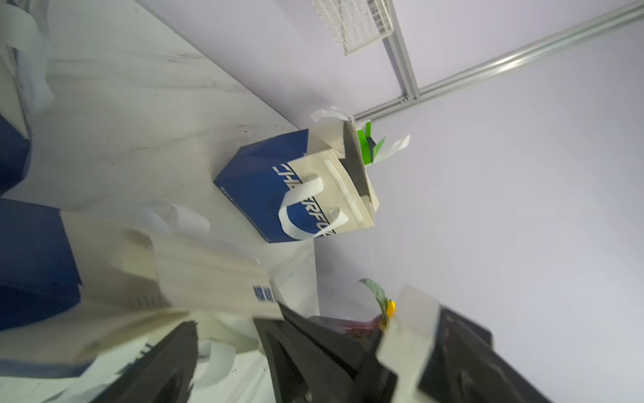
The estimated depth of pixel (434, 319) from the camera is 12.7 cm.
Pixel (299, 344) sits 17.7 cm from the camera.
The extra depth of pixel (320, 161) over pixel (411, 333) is 30.4 cm.
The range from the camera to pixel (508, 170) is 68.7 cm.
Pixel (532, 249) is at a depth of 63.9 cm.
